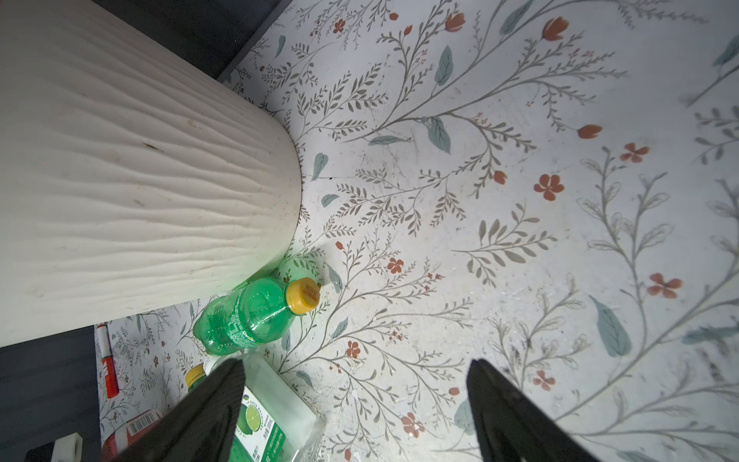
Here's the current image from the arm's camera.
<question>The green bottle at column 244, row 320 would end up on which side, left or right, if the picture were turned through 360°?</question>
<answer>Left</answer>
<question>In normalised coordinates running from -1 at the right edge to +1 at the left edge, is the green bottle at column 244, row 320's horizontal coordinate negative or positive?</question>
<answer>Positive</answer>
